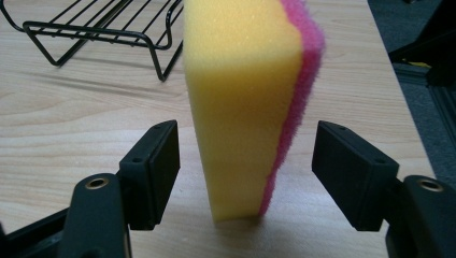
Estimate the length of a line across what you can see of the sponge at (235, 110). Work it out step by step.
True span ≈ 2.9 cm
Edges: (191, 110), (303, 110)
Span in pixels = 303 − 191 = 112 px
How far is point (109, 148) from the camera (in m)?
0.163
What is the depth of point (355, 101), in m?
0.184
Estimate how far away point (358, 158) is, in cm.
7.2
